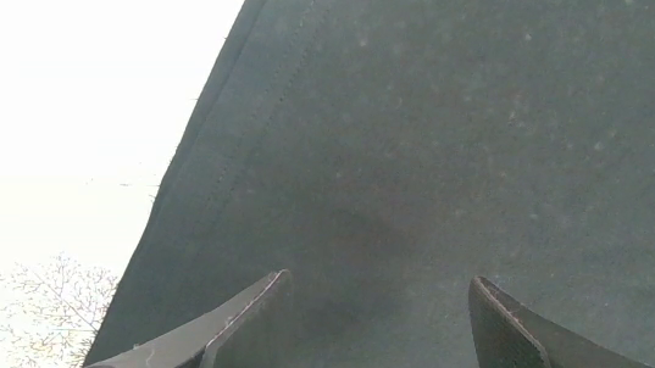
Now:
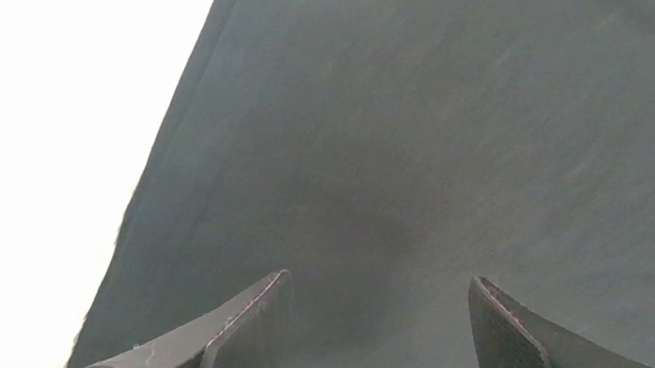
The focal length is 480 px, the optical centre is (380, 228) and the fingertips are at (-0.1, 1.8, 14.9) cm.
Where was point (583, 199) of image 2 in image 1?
[603, 176]
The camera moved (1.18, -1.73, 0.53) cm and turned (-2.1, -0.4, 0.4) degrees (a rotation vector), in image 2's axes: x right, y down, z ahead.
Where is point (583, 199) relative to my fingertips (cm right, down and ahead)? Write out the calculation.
In image 1: (603, 176)
Lens distortion: small
Corrected for the turn = (603, 176) rotated by (2.1, 0.4, -0.4) degrees = (608, 156)
Shift in y = 156 - 199 = -43 px
Pixels from centre = 156 - 228 = -72 px
Depth = (focal length · move down - pixels from centre · move ahead) / shift = (480 · (-1.73) - (-72) · 0.53) / (-43) = (-830.4 - (-38.16)) / (-43) = -792.24 / (-43) = 18.4 cm
Right of the camera = (x - centre x) · depth / focal length = (583 - 380) · 18.4 / 480 = 7.8 cm
Down from the camera = (y - centre y) · depth / focal length = (199 - 228) · 18.4 / 480 = -1.1 cm
From the fingertips = (right, down, depth) - fingertips = (7.8, -1.1, 18.4) - (-0.1, 1.8, 14.9) = (7.9, -2.9, 3.5) cm
Between the fingers? no
